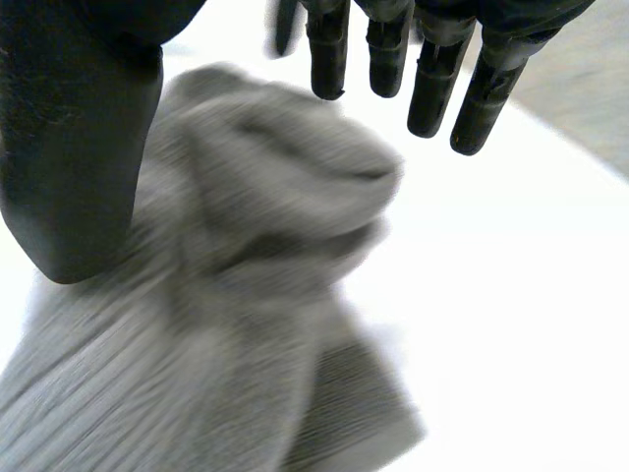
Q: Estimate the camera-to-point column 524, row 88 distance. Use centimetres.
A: 73.2
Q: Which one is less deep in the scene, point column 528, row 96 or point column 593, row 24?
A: point column 593, row 24
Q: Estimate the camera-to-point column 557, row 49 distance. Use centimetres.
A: 67.2
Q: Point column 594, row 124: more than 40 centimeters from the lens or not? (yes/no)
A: Yes
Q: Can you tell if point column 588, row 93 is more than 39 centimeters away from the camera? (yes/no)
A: Yes
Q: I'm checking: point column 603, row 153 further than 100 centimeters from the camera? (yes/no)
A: No
